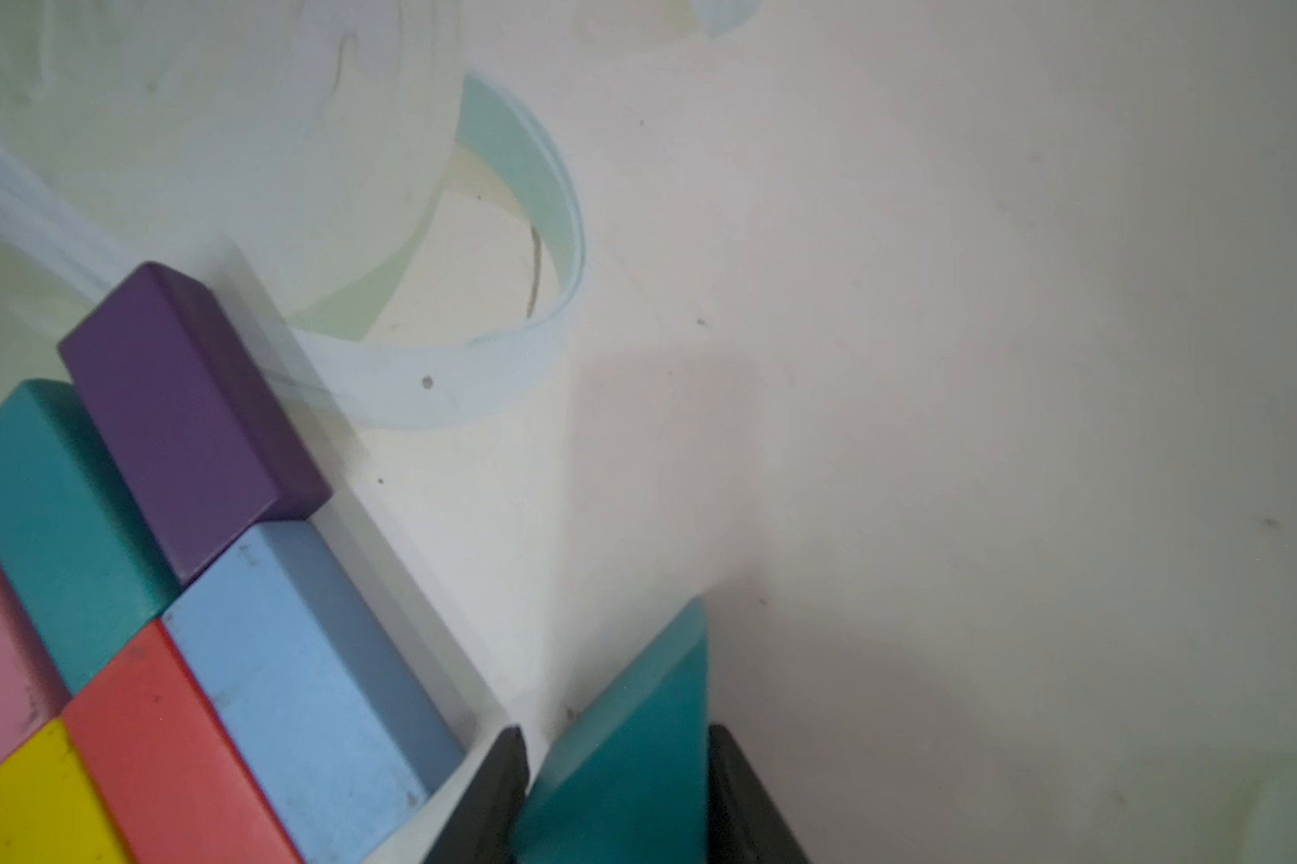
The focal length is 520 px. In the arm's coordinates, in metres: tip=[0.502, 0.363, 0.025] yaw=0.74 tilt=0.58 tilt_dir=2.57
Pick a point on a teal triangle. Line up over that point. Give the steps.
Teal triangle: pixel (611, 824)
Where the gripper would land: (614, 747)
Offset right in the image ~ 0.003 m
Offset up in the image ~ -0.003 m
Image right, in the arm's axes = (cos(yaw), sin(yaw)) = (cos(0.74), sin(0.74)) = (0.738, 0.674)
Image up, in the arm's axes = (-sin(yaw), cos(yaw)) = (-0.674, 0.738)
Move = offset right * image right + offset up * image up = 0.003 * (0.738, 0.674) + (-0.003) * (-0.674, 0.738) = (0.004, 0.000) m
New position = tip + move = (0.502, 0.363) + (0.004, 0.000) = (0.506, 0.363) m
Distance to move = sqrt(0.004**2 + 0.000**2) = 0.004 m
Lined up before the move (within 0.02 m)? 0.004 < 0.02, so yes
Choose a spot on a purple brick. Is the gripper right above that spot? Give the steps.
Purple brick: pixel (216, 464)
Where the gripper would land: (614, 747)
Offset right in the image ~ -0.081 m
Offset up in the image ~ 0.048 m
Image right, in the arm's axes = (cos(yaw), sin(yaw)) = (cos(0.74), sin(0.74)) = (0.738, 0.674)
Image up, in the arm's axes = (-sin(yaw), cos(yaw)) = (-0.674, 0.738)
Move = offset right * image right + offset up * image up = -0.081 * (0.738, 0.674) + 0.048 * (-0.674, 0.738) = (-0.092, -0.019) m
New position = tip + move = (0.502, 0.363) + (-0.092, -0.019) = (0.410, 0.344) m
Distance to move = sqrt((-0.092)**2 + (-0.019)**2) = 0.094 m
Lined up (within 0.02 m)? 0.094 >= 0.02, so no
